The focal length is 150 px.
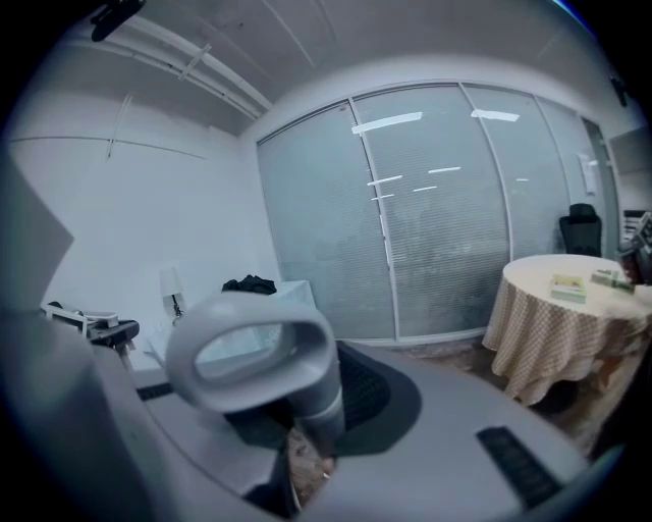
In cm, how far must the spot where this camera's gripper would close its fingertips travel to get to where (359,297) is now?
130.9

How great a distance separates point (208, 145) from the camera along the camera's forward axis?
107.6 centimetres

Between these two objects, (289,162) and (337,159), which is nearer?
(337,159)

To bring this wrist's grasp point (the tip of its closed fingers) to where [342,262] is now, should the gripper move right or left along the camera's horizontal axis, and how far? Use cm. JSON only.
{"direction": "right", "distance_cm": 14.0}

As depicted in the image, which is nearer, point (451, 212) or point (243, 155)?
point (451, 212)

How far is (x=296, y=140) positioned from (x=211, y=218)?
1.091m

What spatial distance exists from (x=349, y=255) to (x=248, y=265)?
1043mm

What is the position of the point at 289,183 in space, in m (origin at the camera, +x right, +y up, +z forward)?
(-0.363, 0.771, 1.349)

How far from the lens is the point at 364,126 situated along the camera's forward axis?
3.396ft

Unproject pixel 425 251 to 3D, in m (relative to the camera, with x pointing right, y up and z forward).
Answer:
(0.776, 0.096, 1.098)

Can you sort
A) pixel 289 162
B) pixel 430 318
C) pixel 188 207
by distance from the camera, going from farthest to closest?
pixel 289 162 > pixel 430 318 > pixel 188 207

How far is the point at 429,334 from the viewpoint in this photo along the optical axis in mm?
1208

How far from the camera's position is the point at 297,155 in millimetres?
1269

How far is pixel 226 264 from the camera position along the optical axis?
1263 millimetres

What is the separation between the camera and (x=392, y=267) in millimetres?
1209

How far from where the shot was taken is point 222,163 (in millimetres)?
1251

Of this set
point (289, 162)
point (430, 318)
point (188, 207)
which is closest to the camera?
point (188, 207)

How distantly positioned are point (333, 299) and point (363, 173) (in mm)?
1145

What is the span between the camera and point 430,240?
42.06 inches

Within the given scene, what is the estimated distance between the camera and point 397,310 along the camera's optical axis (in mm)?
1260

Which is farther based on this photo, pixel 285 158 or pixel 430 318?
pixel 285 158

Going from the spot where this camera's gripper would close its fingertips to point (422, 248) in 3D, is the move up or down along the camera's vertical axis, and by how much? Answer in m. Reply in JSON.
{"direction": "up", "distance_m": 0.173}

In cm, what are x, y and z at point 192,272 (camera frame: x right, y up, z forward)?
(-104.6, -7.2, 95.6)

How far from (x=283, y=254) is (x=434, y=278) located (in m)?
1.406

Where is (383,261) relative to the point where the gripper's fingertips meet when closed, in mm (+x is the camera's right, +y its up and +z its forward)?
(471, 68, 1122)

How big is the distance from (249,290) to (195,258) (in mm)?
516

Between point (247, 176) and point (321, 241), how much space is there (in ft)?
3.756
